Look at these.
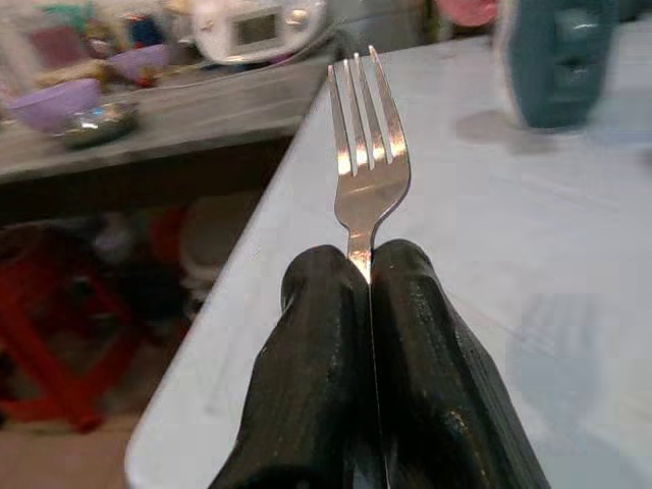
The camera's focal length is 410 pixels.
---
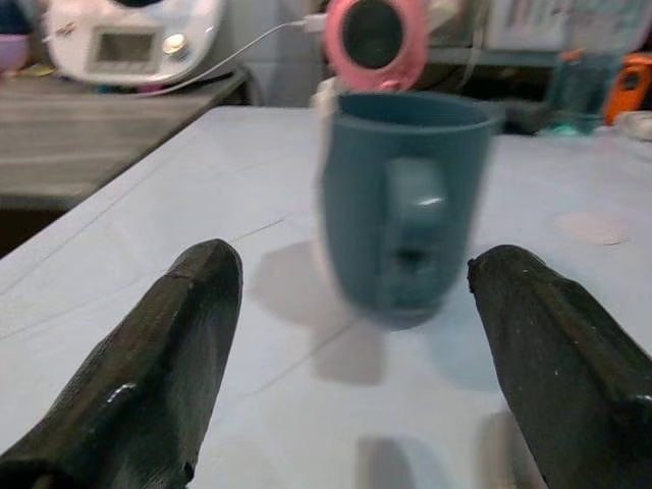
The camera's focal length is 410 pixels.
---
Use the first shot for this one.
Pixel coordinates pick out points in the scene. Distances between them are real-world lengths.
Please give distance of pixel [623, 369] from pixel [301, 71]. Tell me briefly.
About 71.8 centimetres.
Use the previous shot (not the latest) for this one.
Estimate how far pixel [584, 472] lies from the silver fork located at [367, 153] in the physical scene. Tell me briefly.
11.9 centimetres
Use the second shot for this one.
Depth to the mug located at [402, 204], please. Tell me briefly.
14.7 centimetres from the camera.
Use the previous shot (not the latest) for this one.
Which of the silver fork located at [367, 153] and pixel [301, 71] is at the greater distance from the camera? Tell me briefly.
That's pixel [301, 71].
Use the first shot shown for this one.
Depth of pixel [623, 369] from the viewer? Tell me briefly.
Estimated at 15.2 centimetres.
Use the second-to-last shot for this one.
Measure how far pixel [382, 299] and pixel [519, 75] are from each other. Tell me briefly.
That's roughly 29.0 centimetres.
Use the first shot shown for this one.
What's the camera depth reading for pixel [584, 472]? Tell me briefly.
Its depth is about 12.7 centimetres.
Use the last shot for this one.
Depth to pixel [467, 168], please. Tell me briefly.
15.4 centimetres from the camera.
